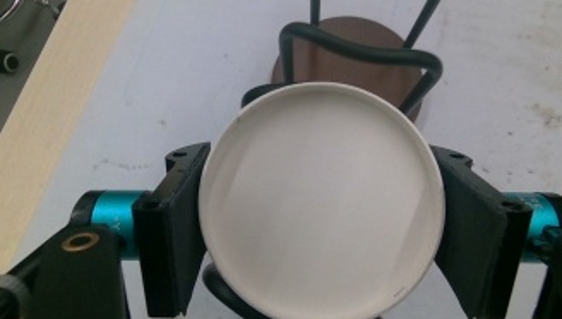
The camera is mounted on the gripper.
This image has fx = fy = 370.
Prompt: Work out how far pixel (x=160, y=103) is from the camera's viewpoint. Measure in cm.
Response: 28.3 cm.

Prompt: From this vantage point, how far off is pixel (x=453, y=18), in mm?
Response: 283 mm.

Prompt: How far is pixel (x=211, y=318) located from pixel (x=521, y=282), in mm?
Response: 204 mm.

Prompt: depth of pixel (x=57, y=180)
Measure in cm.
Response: 27.4 cm.

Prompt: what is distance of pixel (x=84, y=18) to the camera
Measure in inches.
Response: 12.9 in.

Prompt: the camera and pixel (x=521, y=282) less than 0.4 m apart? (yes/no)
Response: Yes.

